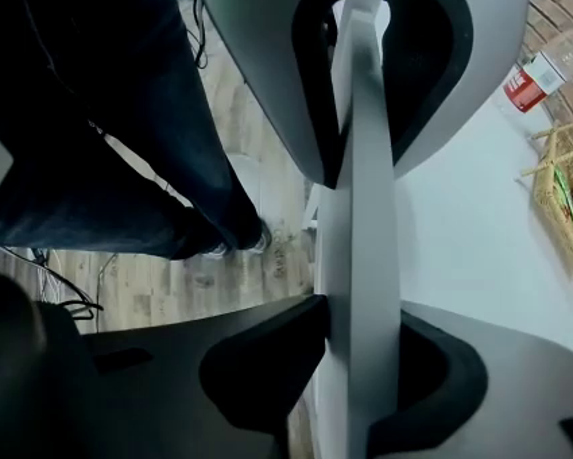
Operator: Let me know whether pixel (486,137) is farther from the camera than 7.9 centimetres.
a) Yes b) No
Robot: a
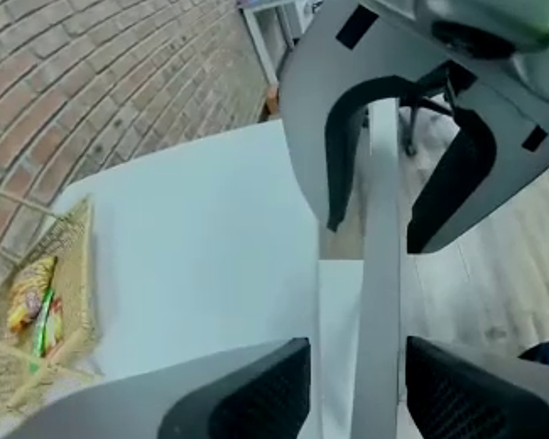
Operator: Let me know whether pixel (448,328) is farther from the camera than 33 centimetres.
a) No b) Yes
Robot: b
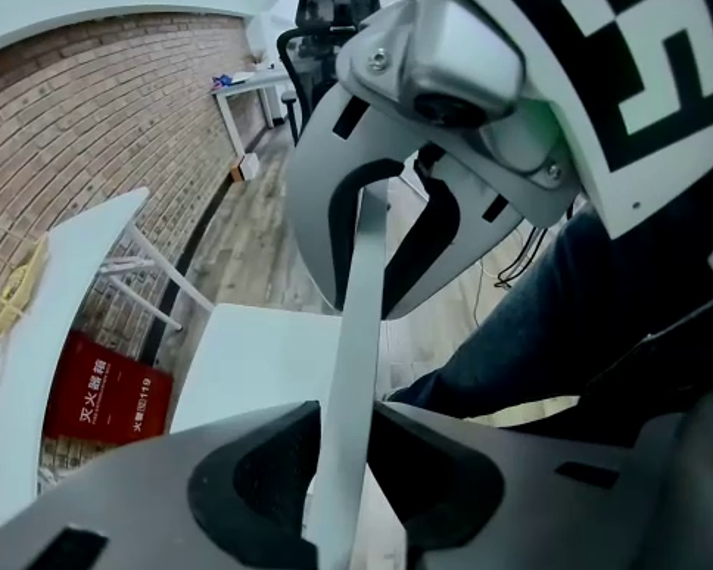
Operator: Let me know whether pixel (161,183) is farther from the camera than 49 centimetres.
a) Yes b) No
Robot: a
